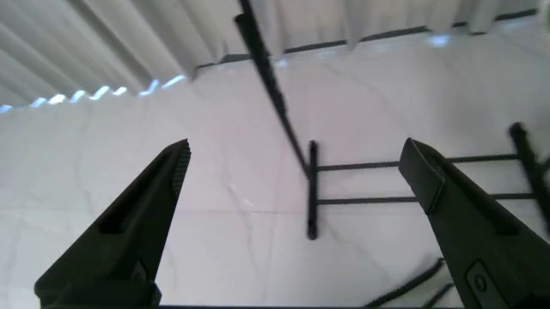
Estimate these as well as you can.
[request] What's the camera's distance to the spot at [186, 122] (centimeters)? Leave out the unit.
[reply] 147.8
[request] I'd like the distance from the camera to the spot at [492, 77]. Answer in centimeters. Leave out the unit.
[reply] 112.3
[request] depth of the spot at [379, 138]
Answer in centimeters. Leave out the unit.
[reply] 114.5
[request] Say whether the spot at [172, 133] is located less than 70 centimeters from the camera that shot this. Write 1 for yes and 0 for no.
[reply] 0
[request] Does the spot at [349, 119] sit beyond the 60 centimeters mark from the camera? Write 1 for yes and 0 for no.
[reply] 1
